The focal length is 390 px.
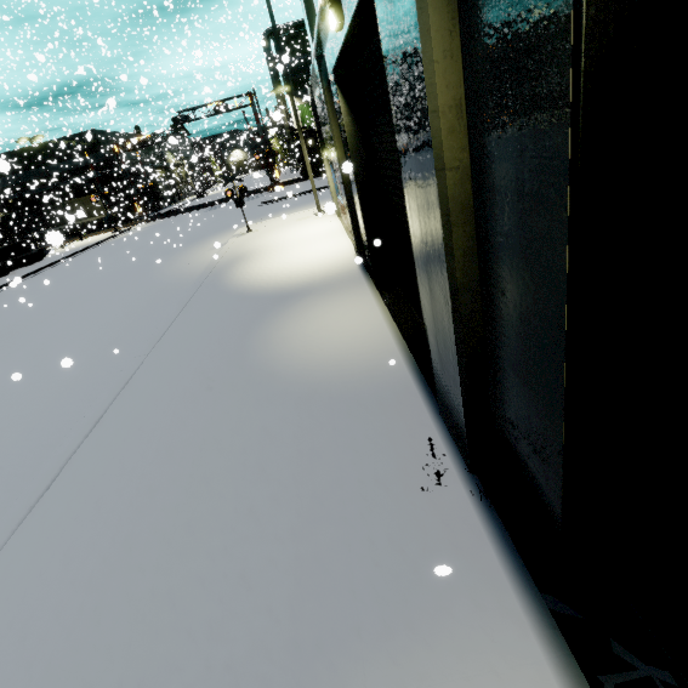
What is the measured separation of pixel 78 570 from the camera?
3.73 metres

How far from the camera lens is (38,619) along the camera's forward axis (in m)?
3.40

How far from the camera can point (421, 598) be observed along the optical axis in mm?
2887

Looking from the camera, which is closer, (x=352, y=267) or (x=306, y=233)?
(x=352, y=267)

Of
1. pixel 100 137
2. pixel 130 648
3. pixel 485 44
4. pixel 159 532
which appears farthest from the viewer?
pixel 100 137

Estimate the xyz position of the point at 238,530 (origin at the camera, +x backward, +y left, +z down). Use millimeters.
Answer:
(-3728, 999, 1756)

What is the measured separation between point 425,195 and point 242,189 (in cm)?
1751

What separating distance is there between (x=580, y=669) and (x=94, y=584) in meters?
3.88

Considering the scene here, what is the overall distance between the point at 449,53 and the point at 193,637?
4.30 metres

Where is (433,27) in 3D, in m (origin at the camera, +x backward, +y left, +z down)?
(-2.08, -0.50, -1.75)

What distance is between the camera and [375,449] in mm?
4249

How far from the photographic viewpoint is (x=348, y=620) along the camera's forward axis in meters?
2.86

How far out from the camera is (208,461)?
15.4 ft

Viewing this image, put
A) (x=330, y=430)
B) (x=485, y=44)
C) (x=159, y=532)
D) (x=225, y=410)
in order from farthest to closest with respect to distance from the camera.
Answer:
(x=225, y=410), (x=330, y=430), (x=159, y=532), (x=485, y=44)

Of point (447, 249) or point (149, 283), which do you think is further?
point (149, 283)

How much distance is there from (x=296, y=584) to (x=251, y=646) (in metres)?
0.49

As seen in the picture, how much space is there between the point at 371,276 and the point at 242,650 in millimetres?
7972

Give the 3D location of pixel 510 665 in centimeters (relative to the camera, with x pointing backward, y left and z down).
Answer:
(-246, -100, 193)

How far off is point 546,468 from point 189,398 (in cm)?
517

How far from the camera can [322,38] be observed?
7218mm

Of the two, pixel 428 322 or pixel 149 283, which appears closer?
pixel 428 322

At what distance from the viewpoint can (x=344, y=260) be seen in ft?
36.1

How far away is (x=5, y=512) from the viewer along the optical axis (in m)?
4.66
